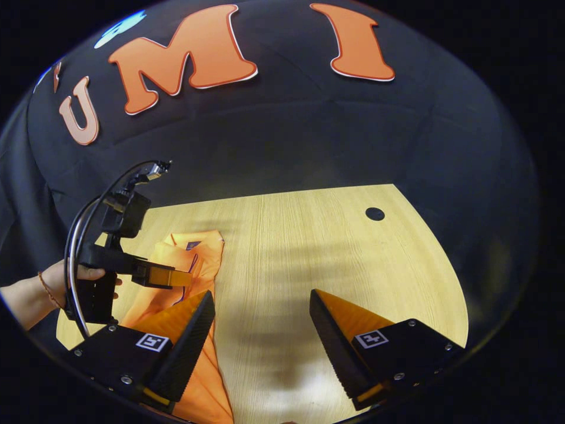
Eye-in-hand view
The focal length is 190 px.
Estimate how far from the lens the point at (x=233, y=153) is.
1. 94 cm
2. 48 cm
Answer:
2
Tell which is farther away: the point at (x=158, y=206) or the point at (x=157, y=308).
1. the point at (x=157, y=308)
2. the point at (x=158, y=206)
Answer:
2
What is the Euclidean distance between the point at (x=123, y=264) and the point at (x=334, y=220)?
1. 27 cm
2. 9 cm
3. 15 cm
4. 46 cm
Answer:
4
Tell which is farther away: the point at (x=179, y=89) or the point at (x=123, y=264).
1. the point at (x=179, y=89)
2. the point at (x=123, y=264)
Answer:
1
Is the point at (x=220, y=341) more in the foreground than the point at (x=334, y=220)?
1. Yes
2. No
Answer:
1
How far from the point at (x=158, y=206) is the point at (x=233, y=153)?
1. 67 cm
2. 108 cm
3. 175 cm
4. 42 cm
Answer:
4
